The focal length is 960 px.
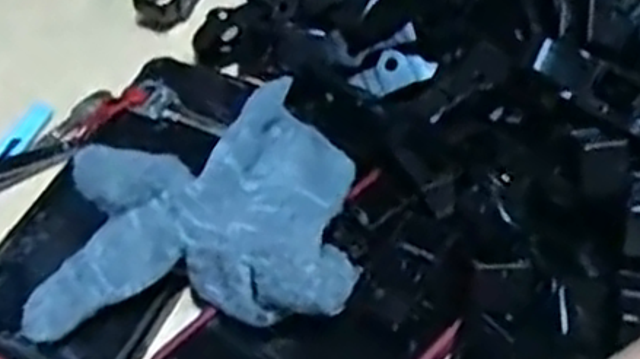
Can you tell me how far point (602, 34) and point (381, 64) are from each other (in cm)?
9.3

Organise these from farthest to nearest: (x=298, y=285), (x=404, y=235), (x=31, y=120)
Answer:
1. (x=31, y=120)
2. (x=404, y=235)
3. (x=298, y=285)

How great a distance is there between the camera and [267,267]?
1.114ft

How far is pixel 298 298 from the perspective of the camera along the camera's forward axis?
0.34 meters

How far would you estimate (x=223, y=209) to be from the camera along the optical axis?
0.35 metres

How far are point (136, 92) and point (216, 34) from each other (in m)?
0.06

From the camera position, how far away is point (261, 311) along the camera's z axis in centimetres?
35.0

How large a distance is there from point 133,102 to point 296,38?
0.260 ft

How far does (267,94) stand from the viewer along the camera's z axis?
16.53 inches

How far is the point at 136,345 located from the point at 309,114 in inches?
4.75

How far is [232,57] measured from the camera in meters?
0.47

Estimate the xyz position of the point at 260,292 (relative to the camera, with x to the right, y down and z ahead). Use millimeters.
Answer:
(-21, 40, 342)

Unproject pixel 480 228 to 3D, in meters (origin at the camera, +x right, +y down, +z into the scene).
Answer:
(0.061, 0.019, 0.363)

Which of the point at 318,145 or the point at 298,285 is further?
the point at 318,145

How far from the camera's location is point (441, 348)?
0.35 m

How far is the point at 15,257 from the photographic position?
1.278 ft

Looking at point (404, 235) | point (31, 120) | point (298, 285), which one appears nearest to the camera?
point (298, 285)

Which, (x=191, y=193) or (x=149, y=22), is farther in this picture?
(x=149, y=22)

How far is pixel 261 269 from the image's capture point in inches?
13.41

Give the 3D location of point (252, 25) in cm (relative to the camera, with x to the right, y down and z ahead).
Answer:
(-3.2, -7.5, 47.1)

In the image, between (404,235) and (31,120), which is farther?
(31,120)

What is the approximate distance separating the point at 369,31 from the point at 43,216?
0.511ft

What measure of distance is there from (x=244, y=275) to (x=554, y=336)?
112 mm
